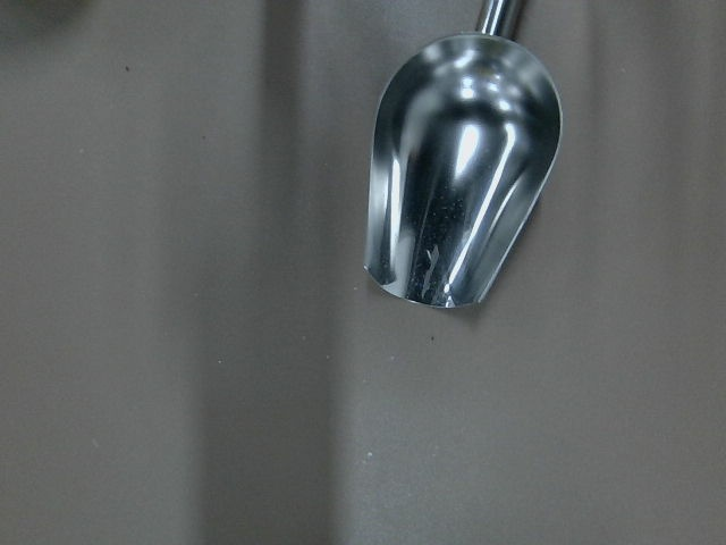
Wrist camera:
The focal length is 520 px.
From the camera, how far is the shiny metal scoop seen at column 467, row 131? It's 28.6 cm away.
